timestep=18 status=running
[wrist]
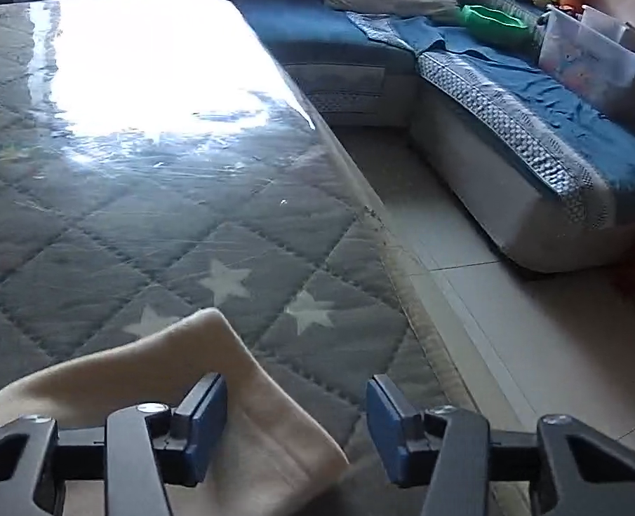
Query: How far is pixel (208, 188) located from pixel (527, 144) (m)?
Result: 1.20 m.
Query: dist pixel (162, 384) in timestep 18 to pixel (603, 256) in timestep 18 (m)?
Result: 1.53 m.
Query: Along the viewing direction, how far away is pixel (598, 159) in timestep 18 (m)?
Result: 1.24 m.
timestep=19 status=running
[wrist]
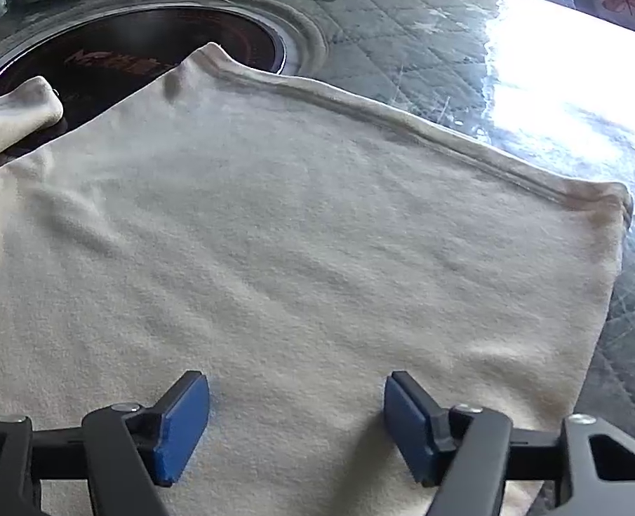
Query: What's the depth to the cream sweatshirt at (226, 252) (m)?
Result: 0.22 m.
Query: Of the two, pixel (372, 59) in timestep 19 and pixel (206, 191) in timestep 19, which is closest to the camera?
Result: Pixel (206, 191) in timestep 19.
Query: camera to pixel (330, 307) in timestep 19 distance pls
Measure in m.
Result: 0.20 m.
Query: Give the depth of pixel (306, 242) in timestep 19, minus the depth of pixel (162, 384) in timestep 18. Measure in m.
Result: 0.08 m.
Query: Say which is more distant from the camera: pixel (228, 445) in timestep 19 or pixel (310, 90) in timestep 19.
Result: Pixel (310, 90) in timestep 19.
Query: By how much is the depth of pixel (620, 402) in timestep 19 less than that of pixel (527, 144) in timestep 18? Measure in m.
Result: 1.10 m.
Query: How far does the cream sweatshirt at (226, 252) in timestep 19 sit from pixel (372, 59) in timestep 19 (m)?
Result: 0.21 m.
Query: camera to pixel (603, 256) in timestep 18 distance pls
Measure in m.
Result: 1.39 m.
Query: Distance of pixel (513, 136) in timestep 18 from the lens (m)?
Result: 1.32 m.
